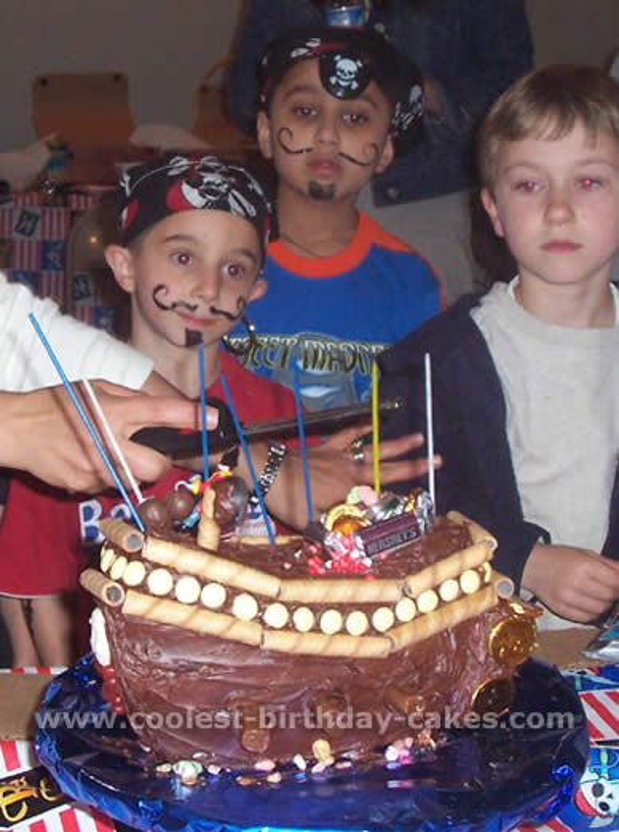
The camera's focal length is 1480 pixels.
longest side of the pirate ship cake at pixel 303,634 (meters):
0.31
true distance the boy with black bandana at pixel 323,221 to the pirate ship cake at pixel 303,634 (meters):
0.94
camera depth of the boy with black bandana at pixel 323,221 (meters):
1.88
